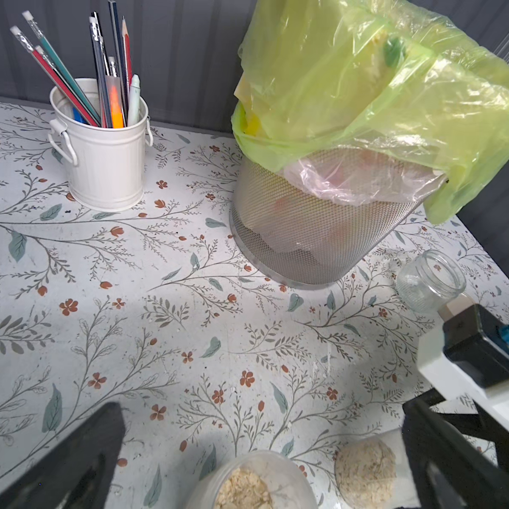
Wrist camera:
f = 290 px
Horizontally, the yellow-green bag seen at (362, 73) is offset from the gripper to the right.
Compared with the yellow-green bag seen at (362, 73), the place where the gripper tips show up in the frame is lower.
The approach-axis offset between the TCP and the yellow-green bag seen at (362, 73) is 16 centimeters.
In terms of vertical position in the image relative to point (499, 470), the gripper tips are further up.
